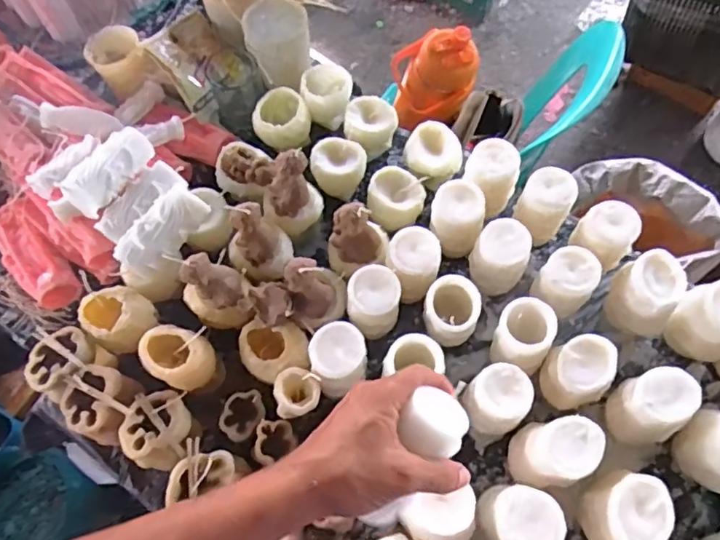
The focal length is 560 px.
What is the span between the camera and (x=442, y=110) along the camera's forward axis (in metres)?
1.006

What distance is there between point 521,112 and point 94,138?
2.412 feet

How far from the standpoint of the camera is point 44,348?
628 millimetres

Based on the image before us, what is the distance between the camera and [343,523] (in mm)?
602

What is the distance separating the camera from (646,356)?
67.4 centimetres

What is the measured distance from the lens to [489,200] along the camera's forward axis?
26.78 inches

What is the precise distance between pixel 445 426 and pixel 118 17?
33.65 inches

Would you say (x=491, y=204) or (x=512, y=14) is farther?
(x=512, y=14)

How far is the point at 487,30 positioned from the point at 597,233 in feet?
4.562

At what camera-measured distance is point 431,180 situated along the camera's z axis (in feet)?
2.373

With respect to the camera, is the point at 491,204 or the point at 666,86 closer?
the point at 491,204

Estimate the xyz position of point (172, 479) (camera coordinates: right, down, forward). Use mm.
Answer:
(-184, 207, 565)

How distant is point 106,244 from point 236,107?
278 mm

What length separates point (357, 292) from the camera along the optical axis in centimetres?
61.6

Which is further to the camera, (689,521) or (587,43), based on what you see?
(587,43)

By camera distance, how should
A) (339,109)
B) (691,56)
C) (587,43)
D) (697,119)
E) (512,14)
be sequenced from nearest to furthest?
(339,109)
(587,43)
(691,56)
(697,119)
(512,14)

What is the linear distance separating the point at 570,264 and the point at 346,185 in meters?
0.305

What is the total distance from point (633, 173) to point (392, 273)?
1.915 ft

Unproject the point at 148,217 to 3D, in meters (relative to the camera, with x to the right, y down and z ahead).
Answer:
(-0.237, -0.059, 0.645)

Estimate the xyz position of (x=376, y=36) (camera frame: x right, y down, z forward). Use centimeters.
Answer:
(5.2, -74.4, 179.6)

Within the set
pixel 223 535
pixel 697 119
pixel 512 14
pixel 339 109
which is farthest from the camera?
pixel 512 14

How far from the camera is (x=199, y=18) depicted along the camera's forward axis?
86.5 cm

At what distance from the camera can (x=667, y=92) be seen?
1.621 meters
